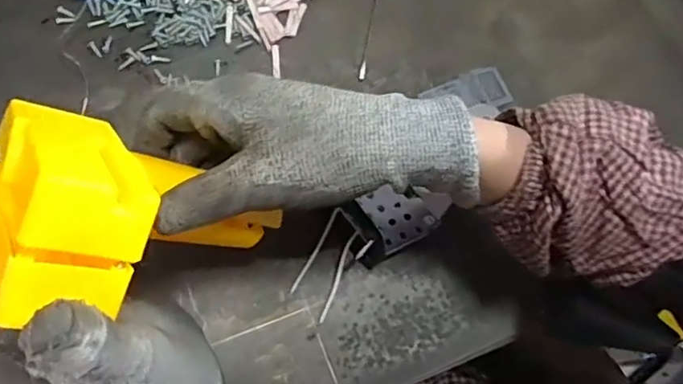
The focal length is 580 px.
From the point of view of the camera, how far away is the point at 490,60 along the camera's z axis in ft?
1.46

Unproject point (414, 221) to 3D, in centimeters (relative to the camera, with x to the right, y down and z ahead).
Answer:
(4.5, 1.8, 37.8)

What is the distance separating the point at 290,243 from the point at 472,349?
13.3 cm

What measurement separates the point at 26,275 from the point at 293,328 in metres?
0.21

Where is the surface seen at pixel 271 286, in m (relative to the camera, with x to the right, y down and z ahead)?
(-0.048, 0.062, 0.386)

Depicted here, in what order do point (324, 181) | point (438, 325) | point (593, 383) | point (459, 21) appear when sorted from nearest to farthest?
point (324, 181) → point (438, 325) → point (459, 21) → point (593, 383)

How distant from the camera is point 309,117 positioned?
10.17 inches

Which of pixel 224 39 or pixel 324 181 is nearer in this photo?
pixel 324 181

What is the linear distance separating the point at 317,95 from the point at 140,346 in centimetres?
13.2

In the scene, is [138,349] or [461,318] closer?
[138,349]

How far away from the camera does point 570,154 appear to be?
261mm

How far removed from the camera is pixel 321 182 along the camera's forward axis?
25.9 centimetres

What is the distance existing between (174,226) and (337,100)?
9.9 cm

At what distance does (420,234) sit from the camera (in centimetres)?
37.6

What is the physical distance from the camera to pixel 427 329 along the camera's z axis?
387 millimetres

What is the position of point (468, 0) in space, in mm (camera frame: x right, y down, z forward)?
(99, -151, 455)

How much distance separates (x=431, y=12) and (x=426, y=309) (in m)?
0.22

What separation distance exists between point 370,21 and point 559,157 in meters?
0.22

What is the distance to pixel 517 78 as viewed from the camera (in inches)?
17.56

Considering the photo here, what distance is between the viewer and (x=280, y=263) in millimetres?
393

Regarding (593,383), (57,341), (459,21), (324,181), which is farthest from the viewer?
(593,383)

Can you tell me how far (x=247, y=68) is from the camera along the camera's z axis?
0.42 metres

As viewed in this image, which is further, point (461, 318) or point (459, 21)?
point (459, 21)
